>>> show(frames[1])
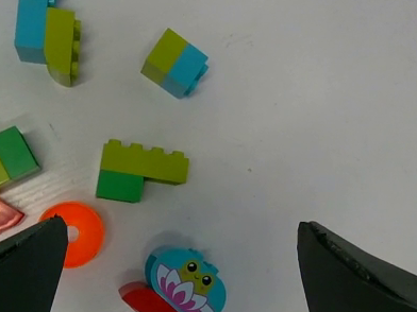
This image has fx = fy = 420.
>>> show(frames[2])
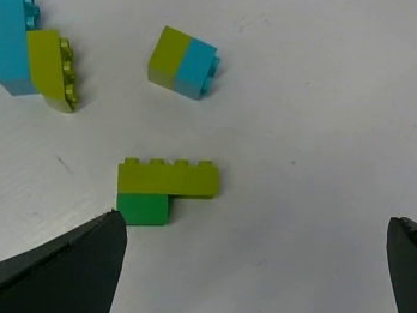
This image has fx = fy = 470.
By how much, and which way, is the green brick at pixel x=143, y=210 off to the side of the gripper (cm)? left by 7.8 centimetres
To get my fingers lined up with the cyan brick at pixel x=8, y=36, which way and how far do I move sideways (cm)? left by 16.2 centimetres
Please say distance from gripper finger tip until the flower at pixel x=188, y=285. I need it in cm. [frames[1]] approx. 16.6 centimetres
